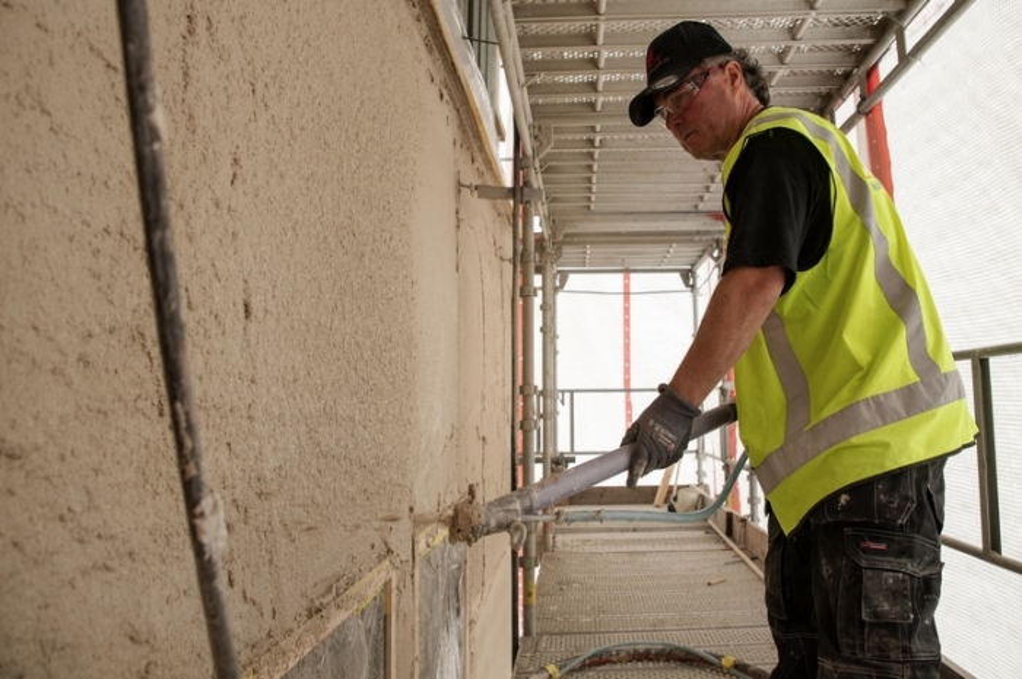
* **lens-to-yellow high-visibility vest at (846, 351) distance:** 5 ft
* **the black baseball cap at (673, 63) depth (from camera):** 6 ft
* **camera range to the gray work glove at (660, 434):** 5 ft
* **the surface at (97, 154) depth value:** 3 ft
